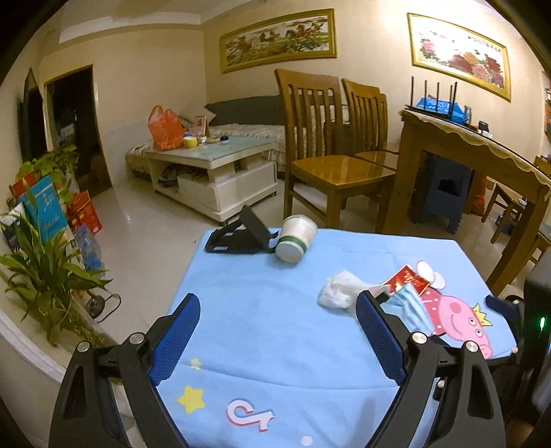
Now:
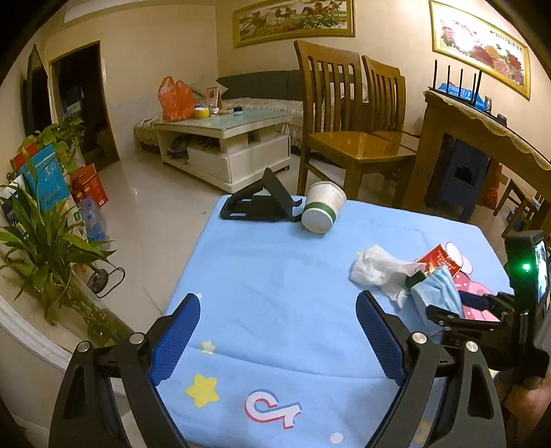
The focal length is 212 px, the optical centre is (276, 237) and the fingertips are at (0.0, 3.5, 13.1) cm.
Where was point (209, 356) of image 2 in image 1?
[196, 371]
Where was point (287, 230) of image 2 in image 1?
[264, 261]
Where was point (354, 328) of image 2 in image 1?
[323, 346]
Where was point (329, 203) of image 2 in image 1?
[299, 236]
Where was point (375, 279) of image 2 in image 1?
[340, 302]
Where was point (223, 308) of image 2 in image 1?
[207, 331]
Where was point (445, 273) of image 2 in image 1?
[409, 291]
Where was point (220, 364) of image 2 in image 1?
[206, 377]
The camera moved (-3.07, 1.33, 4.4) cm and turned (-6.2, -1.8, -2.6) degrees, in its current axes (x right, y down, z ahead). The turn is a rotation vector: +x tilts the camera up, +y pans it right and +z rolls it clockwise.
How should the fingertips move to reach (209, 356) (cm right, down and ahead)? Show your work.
In image 1: (196, 371)
Lens distortion: too large to triangulate
Depth by eye ≈ 20.7 cm
Right of the camera ≈ -7.7 cm
Down from the camera ≈ 13.6 cm
From the fingertips = (right, down, depth) - fingertips = (-7.7, 13.6, 20.7) - (0.0, 3.5, 13.1) = (-7.7, 10.1, 7.6) cm
Between the fingers? no
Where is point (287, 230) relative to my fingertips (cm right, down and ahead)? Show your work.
In image 1: (264, 261)
Lens distortion: small
Corrected for the turn = (264, 261) rotated by (6.2, 1.8, 2.6) degrees = (270, 238)
Shift in x = 270 - 287 = -17 px
Pixels from centre = 270 - 276 = -6 px
Depth = (focal length · move right - pixels from centre · move ahead) / shift = (212 · (-3.07) - (-6) · 4.4) / (-17) = (-650.84 - (-26.4)) / (-17) = -624.44 / (-17) = 36.7 cm
Right of the camera = (x - centre x) · depth / focal length = (287 - 276) · 36.7 / 212 = 1.9 cm
Down from the camera = (y - centre y) · depth / focal length = (230 - 237) · 36.7 / 212 = -1.2 cm
From the fingertips = (right, down, depth) - fingertips = (1.9, -1.2, 36.7) - (0.0, 3.5, 13.1) = (1.9, -4.7, 23.6) cm
Between the fingers? no
